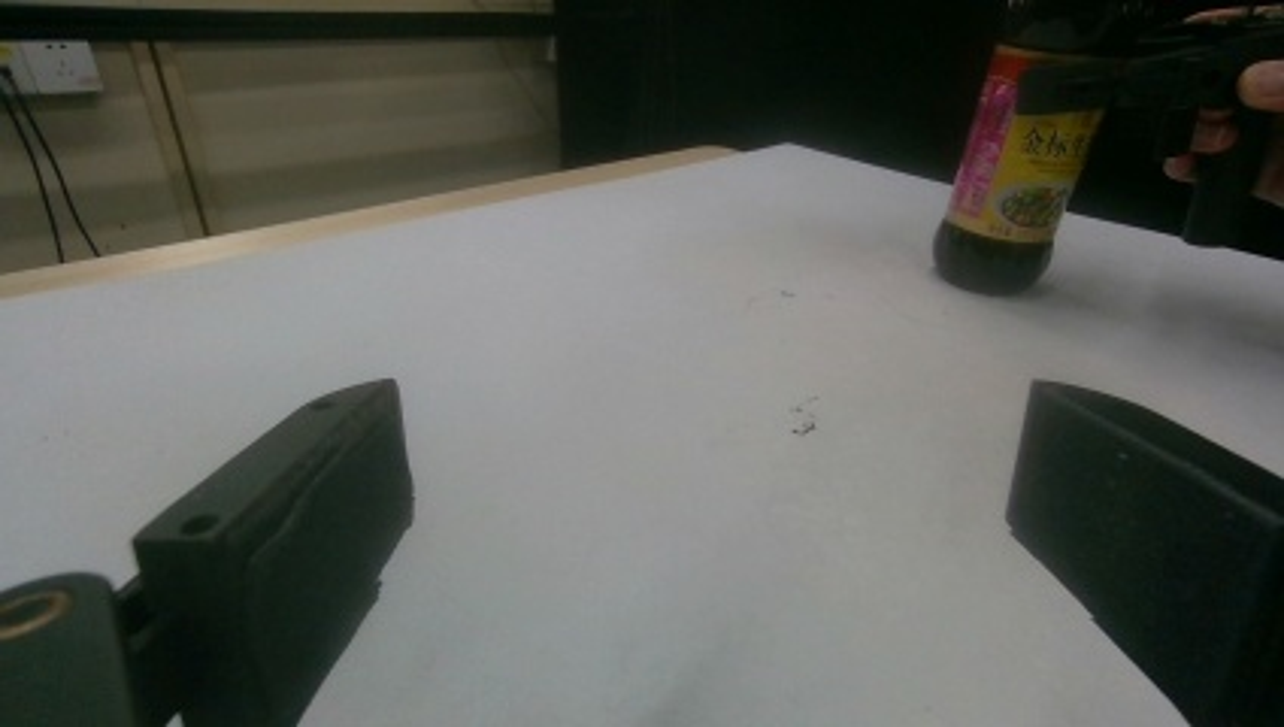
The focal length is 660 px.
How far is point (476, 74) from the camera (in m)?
1.647
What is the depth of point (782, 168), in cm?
62.5
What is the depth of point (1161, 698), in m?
0.170
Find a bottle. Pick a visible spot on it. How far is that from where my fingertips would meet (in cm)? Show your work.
Where the fingertips would meet: at (701, 401), depth ≈ 11.2 cm
Bottle: at (1028, 149), depth ≈ 34.2 cm
Forward = object depth − fingertip depth = 34.2 − 11.2 = 23.0 cm
Right of the fingertips ≈ 19.4 cm
Down from the fingertips ≈ -11.8 cm
Distance = √(forward² + right² + down²) = √(23.0² + 19.4² + (-11.8)²) = 32.3 cm
